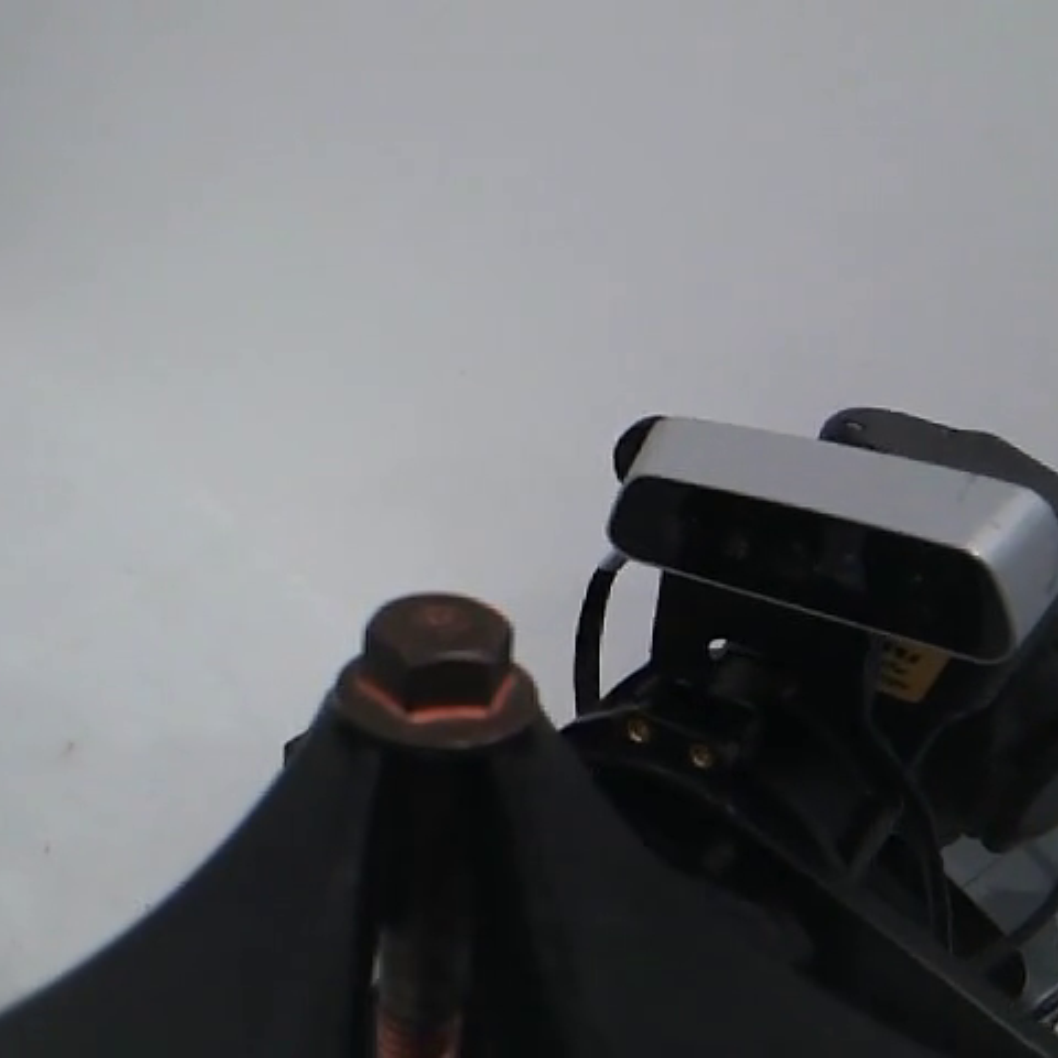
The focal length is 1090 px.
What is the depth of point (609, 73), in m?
0.611
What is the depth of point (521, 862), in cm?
8.4
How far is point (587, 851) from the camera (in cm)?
8.4
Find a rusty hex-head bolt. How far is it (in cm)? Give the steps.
Location: (437, 651)
Endpoints: (362, 654), (510, 654)
Span in the image = 510 - 362 = 148 px
Actual span ≈ 1.4 cm
Distance from the camera = focal length * actual span / span in the image = 1090 * 1.4 / 148 = 10.3 cm
